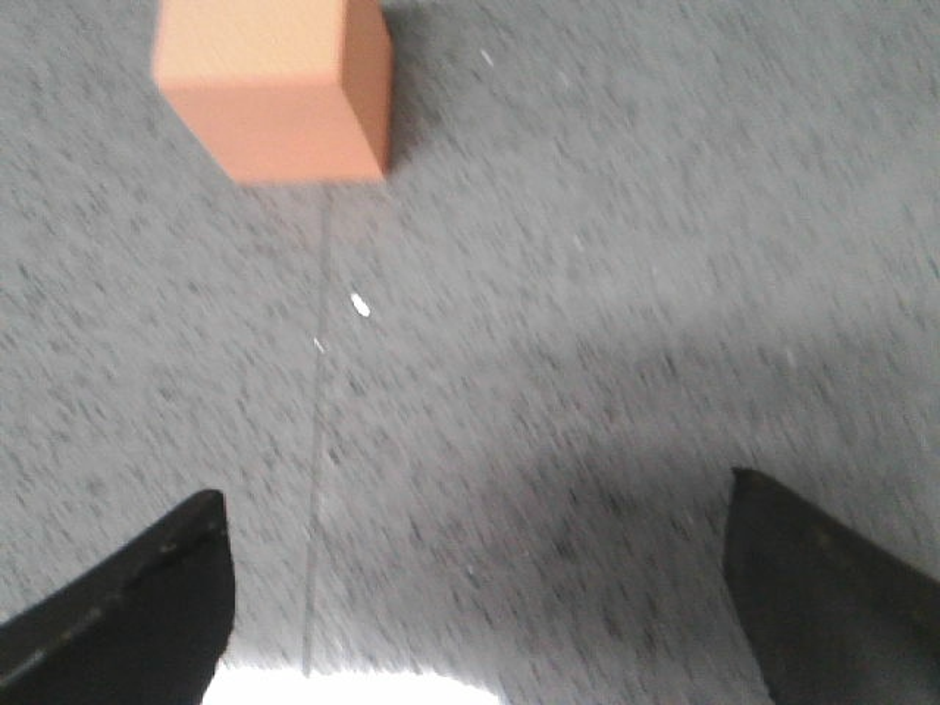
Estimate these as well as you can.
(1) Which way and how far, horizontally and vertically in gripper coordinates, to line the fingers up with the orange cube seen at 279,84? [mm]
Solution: It's 62 mm to the left and 65 mm up.
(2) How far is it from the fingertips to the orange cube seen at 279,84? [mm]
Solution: That's about 169 mm.
